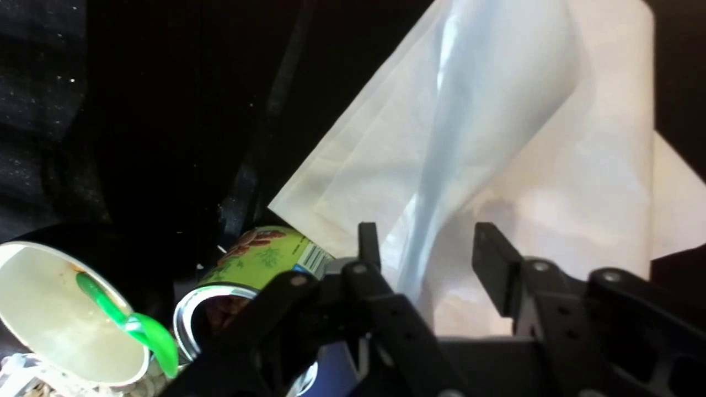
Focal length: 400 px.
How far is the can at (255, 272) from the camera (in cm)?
22.9
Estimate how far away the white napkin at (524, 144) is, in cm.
20.0
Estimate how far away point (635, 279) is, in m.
0.12
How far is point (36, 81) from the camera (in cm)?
26.0
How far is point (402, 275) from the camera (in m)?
0.24
